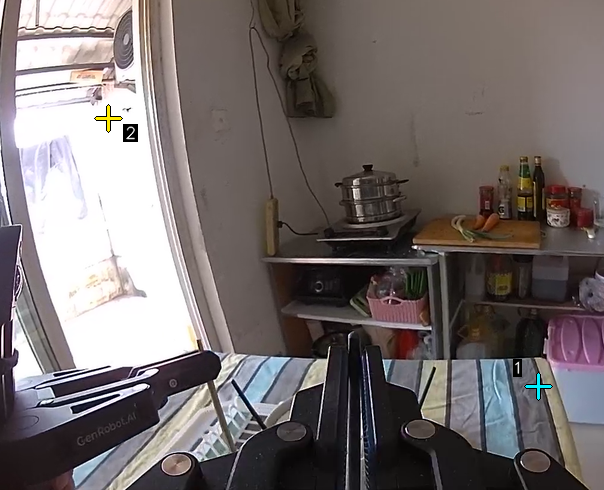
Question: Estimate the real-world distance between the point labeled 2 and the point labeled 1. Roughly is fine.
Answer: My estimate is 3.4 m.

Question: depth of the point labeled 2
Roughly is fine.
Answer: It's 2.8 m away.

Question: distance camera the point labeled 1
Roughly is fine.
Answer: 0.5 m.

